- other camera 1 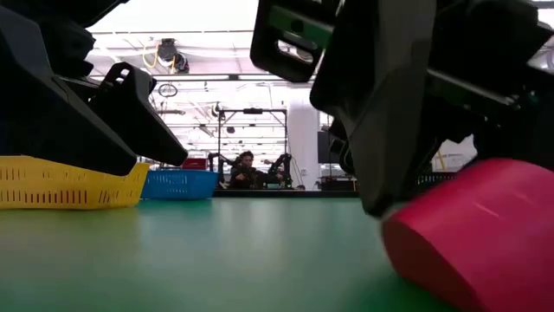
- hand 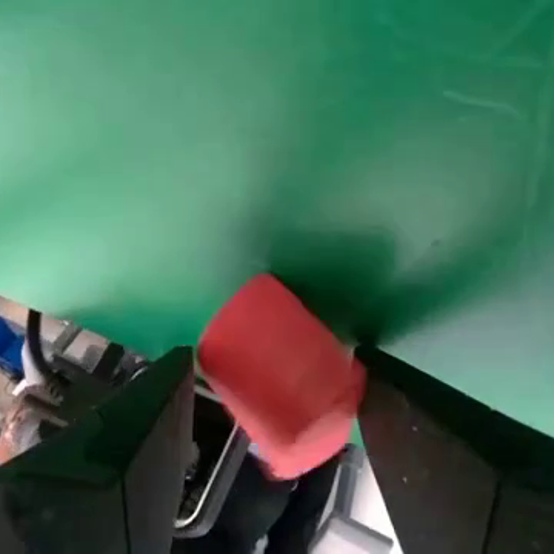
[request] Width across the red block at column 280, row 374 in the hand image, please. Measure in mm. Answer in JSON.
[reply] {"answer_mm": 27}
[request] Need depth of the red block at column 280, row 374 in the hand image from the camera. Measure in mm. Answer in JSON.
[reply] {"answer_mm": 98}
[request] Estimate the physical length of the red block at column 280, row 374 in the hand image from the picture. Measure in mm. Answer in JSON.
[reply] {"answer_mm": 39}
